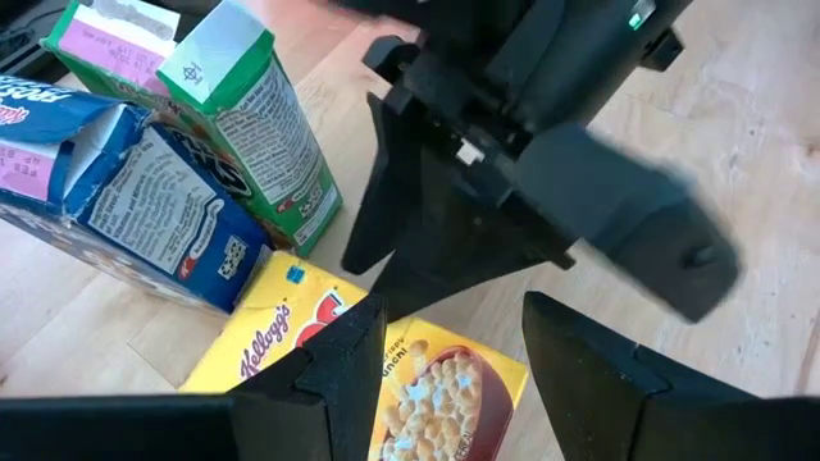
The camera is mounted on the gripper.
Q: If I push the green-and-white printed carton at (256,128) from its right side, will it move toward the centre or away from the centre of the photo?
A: away from the centre
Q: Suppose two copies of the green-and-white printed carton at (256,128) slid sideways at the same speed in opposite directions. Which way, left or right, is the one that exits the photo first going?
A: left
